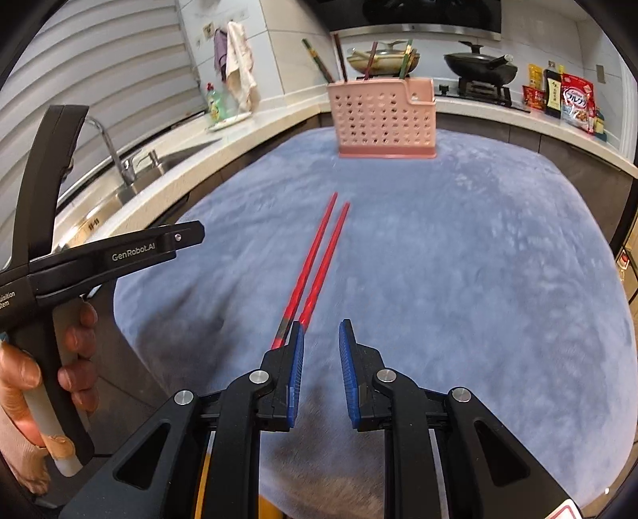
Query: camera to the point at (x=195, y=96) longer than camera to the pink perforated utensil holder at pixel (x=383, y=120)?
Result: yes
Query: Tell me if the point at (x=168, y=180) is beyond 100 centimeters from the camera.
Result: no
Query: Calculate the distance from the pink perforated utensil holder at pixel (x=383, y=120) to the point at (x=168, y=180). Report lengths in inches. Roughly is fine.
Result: Just about 17 inches.
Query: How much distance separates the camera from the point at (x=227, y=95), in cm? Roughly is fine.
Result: Its depth is about 86 centimeters.
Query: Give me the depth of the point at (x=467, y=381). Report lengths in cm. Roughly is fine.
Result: About 14 centimeters from the camera.
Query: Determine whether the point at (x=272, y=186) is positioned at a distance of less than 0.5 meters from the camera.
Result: yes
